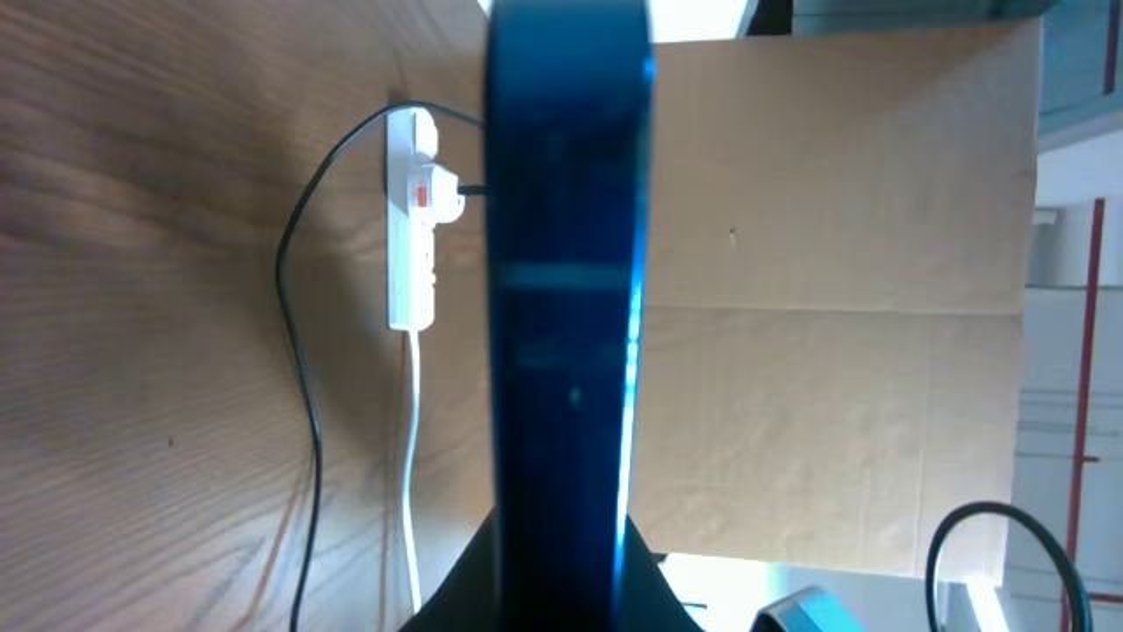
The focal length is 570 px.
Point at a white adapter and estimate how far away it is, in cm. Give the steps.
Pixel: (423, 199)
Edges: (425, 111), (425, 327)
Span in pixels = 327 - 111 = 216 px
True span ≈ 20.2 cm
Depth = focal length * true span / span in pixels = 570 * 20.2 / 216 = 53.3 cm
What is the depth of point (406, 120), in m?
0.510
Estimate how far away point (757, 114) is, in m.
0.838
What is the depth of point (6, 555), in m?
0.215
